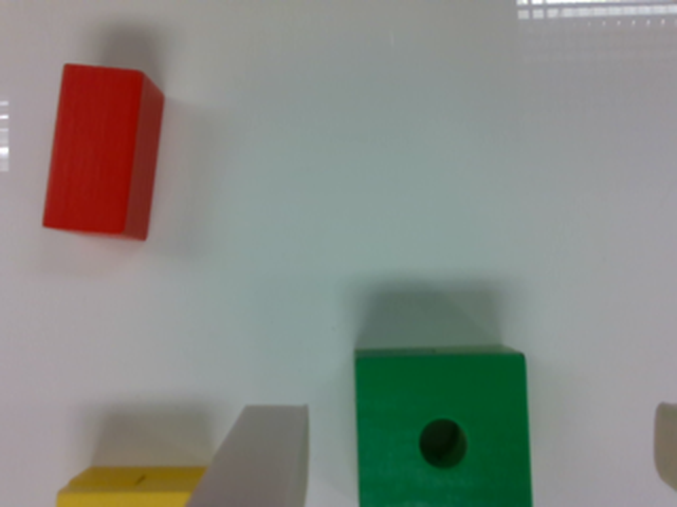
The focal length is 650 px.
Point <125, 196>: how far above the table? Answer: 2.7 centimetres
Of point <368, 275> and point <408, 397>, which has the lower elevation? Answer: point <368, 275>
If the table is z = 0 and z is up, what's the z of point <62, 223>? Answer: 2.7 centimetres
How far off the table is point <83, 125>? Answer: 2.8 centimetres
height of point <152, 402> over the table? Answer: 0.0 centimetres
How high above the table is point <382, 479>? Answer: 2.9 centimetres
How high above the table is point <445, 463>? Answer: 2.5 centimetres
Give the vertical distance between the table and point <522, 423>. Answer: 3.0 centimetres
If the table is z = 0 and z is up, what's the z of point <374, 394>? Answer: 2.9 centimetres
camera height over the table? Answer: 25.8 centimetres
